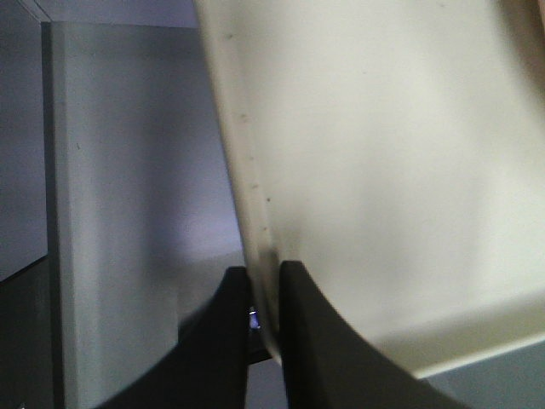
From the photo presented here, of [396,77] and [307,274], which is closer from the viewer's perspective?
[307,274]

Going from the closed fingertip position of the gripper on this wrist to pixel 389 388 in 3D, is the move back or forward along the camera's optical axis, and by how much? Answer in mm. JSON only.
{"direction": "back", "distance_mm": 58}

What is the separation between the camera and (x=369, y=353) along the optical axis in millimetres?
74

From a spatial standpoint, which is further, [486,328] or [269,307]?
[486,328]

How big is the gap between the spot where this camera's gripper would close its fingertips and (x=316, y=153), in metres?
0.05

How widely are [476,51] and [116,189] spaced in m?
0.88

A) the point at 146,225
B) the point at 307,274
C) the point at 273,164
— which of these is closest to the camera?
the point at 307,274

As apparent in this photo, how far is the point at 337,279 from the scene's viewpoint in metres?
0.14

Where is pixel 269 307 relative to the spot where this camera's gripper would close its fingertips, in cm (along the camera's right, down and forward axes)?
(0.2, 0.2, -0.9)

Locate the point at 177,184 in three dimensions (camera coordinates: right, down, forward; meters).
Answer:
(-0.203, -0.004, 1.008)

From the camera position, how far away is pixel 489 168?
0.15 m

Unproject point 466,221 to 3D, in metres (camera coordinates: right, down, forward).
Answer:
(0.071, 0.012, 0.147)

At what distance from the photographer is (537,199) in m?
0.15

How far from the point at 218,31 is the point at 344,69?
4.4 cm

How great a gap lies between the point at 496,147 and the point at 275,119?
8.1 centimetres

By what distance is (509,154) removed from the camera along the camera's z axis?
0.499 ft

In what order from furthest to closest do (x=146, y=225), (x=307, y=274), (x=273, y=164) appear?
(x=146, y=225) > (x=273, y=164) > (x=307, y=274)

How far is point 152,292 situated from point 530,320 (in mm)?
959

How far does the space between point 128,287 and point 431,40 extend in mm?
959

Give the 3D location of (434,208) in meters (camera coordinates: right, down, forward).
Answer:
(0.059, 0.008, 0.145)

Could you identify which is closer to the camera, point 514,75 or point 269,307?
point 269,307

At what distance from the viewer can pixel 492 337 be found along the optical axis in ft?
0.47

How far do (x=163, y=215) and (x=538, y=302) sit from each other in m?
0.92

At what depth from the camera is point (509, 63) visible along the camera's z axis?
0.15m

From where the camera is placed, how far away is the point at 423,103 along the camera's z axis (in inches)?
5.76

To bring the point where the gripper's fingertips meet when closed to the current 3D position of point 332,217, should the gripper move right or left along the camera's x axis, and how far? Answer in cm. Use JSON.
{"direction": "right", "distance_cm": 2.3}

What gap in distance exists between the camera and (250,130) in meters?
0.14
